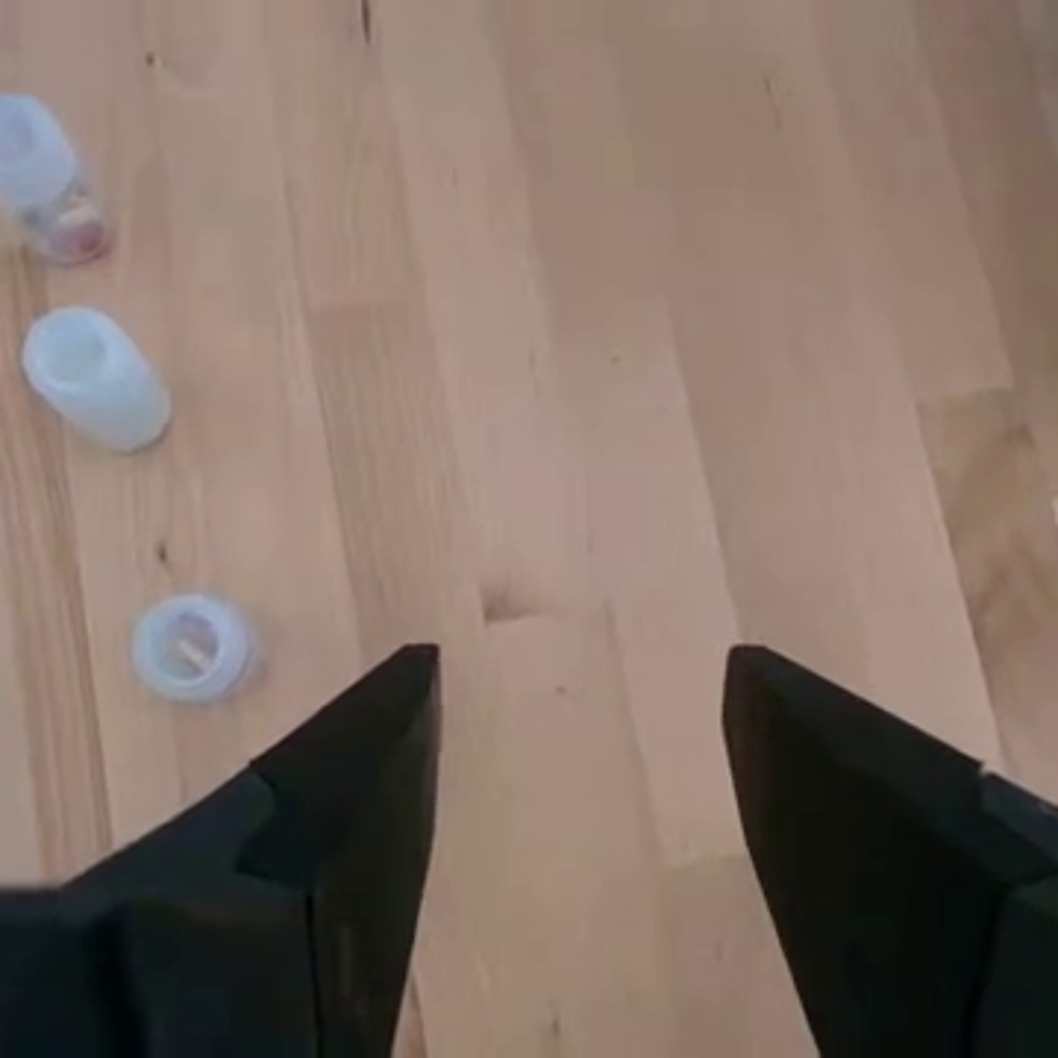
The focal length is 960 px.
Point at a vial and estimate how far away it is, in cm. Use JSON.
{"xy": [16, 148], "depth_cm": 30.5}
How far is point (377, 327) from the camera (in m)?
0.371
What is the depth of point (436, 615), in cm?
35.3
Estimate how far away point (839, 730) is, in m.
0.085
